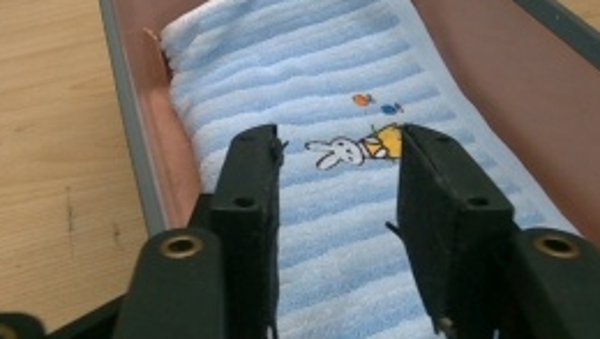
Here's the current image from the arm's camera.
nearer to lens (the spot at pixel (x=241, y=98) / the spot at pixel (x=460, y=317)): spot at pixel (x=460, y=317)
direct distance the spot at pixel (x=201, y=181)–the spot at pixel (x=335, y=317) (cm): 10
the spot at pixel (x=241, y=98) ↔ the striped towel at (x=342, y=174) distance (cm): 7
